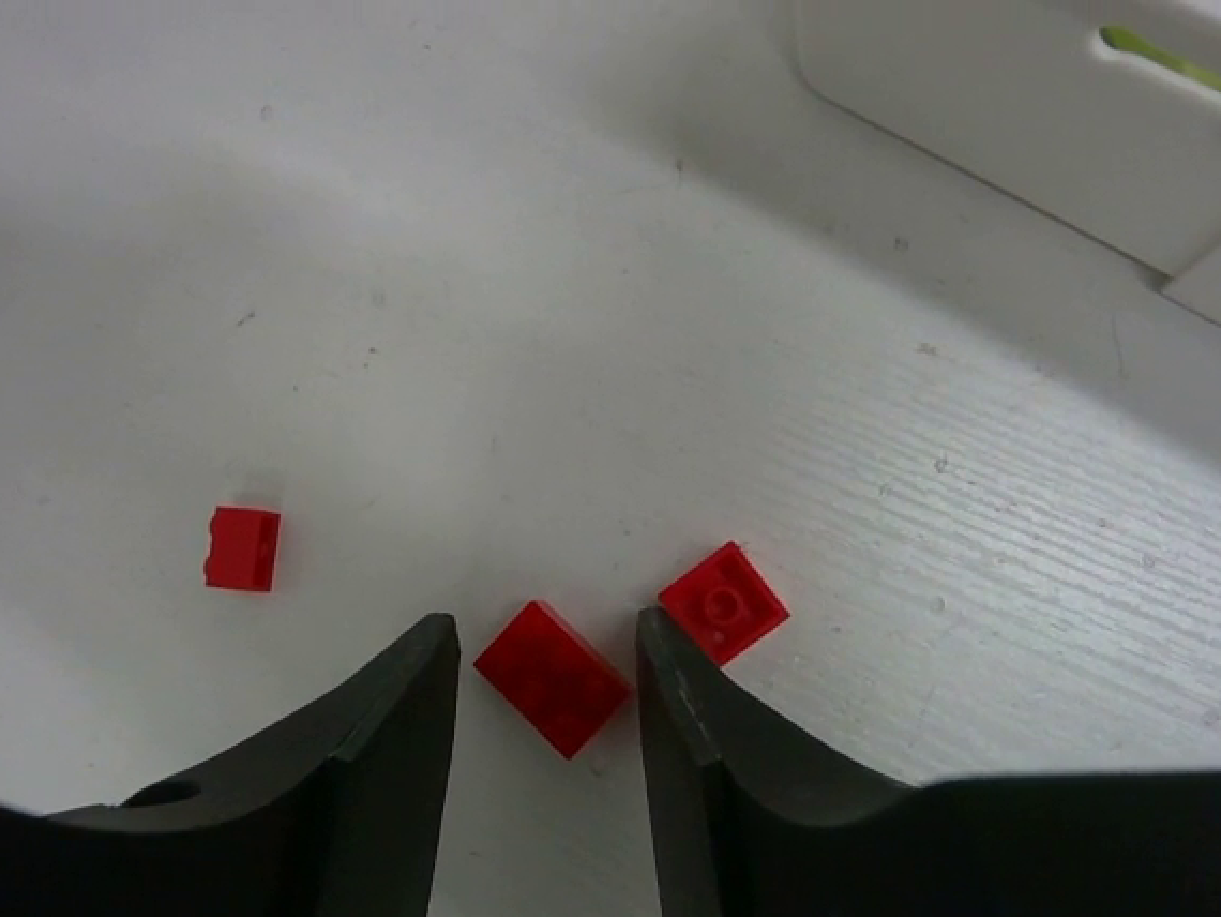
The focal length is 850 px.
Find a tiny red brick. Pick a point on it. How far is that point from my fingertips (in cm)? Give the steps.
Where the fingertips would meet: pixel (546, 630), depth ~ 14.9 cm
Tiny red brick: pixel (540, 665), depth ~ 15.3 cm
Ahead = object depth - fingertip depth = 15.3 - 14.9 = 0.4 cm
Right of the fingertips ~ -0.1 cm
Down from the fingertips ~ 0.7 cm
Straight-line distance = sqrt(ahead**2 + right**2 + down**2) = sqrt(0.4**2 + (-0.1)**2 + 0.7**2) = 0.8 cm
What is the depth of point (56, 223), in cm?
18.5
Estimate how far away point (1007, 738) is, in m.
0.141
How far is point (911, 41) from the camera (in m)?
0.123
